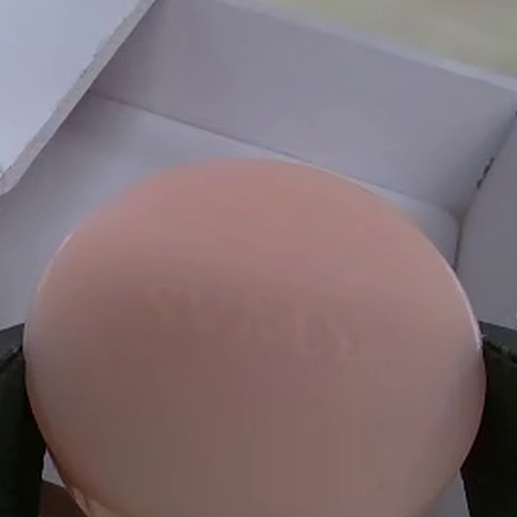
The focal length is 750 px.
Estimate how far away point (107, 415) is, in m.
0.084
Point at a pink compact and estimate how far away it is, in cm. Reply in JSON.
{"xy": [253, 367], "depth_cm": 8.6}
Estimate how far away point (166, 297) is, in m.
0.091
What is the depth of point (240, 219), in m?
0.098
